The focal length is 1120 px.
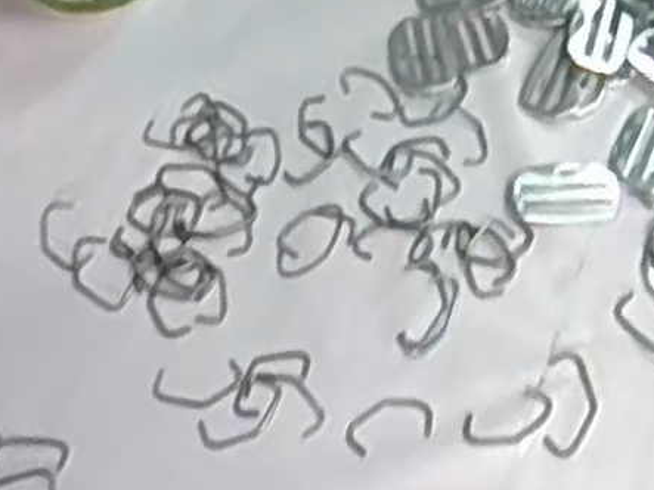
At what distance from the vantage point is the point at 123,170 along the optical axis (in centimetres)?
50.2

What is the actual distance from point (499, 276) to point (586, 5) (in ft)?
0.48

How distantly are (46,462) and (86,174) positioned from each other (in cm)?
13.1

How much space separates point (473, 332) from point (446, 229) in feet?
0.16

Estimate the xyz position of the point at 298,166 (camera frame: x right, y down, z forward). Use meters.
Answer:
(-0.013, -0.035, 0.499)

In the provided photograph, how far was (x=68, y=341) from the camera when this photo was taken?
0.46 metres

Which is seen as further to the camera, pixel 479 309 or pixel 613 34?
pixel 613 34

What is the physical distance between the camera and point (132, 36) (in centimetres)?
53.7

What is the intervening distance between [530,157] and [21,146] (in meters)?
0.23

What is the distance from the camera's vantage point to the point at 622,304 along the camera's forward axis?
459 mm

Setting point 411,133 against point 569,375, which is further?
point 411,133

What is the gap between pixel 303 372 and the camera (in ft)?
1.49

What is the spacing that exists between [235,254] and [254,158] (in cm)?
4.9

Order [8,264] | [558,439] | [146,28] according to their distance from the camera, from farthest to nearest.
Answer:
[146,28], [8,264], [558,439]

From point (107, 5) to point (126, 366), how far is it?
18.7cm

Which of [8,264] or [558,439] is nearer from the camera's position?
[558,439]

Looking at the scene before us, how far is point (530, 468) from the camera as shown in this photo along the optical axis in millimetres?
431

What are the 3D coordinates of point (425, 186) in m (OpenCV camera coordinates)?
(0.043, -0.026, 0.490)

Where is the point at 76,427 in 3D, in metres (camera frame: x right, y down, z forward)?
(-0.099, 0.071, 0.447)

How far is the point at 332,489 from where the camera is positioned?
431 mm

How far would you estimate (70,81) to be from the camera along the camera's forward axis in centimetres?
52.8

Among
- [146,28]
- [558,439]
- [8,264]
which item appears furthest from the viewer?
[146,28]

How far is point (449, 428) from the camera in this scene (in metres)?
0.44
